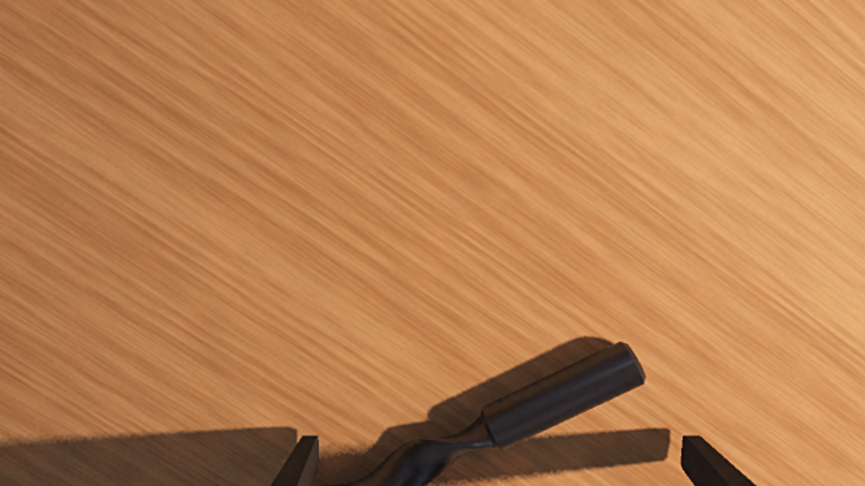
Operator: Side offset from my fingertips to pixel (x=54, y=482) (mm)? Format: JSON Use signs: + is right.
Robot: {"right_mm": -110}
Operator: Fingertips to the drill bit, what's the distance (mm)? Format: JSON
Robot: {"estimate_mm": 14}
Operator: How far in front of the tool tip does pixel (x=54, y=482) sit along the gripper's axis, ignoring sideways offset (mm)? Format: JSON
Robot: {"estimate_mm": 5}
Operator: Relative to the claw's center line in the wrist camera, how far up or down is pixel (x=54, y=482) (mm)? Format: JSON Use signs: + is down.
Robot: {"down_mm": 12}
